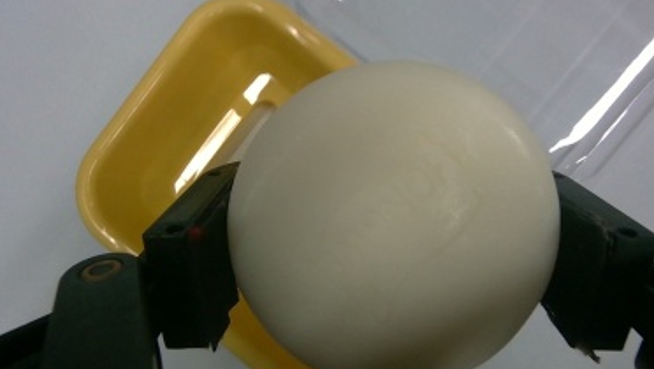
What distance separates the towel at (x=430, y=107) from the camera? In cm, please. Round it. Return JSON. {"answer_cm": null}
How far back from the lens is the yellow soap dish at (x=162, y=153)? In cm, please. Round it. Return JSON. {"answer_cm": 14}
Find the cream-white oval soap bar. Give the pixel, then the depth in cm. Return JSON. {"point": [392, 220], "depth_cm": 7}
